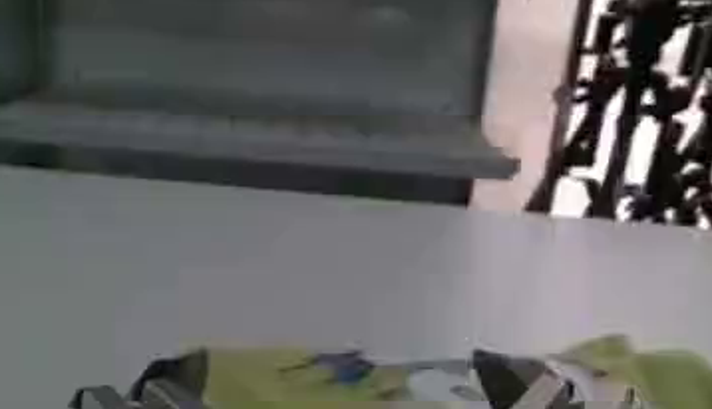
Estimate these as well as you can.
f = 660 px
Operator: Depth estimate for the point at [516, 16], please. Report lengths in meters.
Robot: Approx. 1.232 m
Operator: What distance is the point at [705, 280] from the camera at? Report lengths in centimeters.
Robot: Approx. 50.2 cm
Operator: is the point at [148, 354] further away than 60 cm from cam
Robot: No
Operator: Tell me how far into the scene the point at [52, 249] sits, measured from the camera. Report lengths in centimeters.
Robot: Approx. 42.1 cm
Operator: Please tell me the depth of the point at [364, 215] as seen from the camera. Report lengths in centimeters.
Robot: Approx. 55.7 cm
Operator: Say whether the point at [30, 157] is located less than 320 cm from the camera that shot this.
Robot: Yes
